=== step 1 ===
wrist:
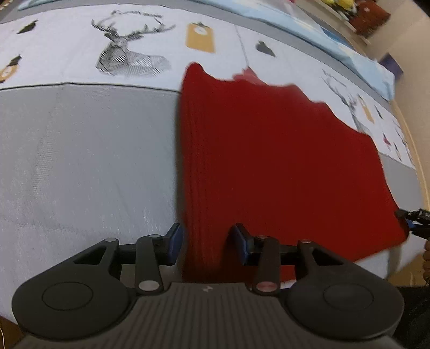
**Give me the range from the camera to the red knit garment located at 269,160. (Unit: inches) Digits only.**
8.9

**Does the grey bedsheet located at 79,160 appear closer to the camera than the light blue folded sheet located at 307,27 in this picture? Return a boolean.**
true

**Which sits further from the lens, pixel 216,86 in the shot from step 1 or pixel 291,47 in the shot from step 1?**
pixel 291,47 in the shot from step 1

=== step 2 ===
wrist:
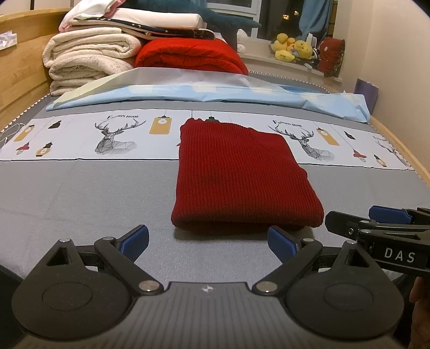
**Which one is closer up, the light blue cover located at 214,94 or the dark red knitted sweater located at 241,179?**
dark red knitted sweater

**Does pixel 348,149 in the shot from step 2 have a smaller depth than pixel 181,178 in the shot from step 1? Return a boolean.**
false

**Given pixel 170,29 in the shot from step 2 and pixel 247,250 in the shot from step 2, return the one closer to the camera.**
pixel 247,250 in the shot from step 2

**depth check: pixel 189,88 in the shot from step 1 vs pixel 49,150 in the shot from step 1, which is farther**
pixel 189,88 in the shot from step 1

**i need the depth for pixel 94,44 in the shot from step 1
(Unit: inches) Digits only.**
10.1

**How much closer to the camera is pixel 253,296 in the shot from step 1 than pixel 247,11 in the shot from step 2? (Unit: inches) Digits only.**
62.4

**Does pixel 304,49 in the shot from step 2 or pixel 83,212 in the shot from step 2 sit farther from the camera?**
pixel 304,49 in the shot from step 2

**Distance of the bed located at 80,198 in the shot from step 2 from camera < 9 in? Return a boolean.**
false

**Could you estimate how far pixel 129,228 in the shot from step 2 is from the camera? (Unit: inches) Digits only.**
13.0

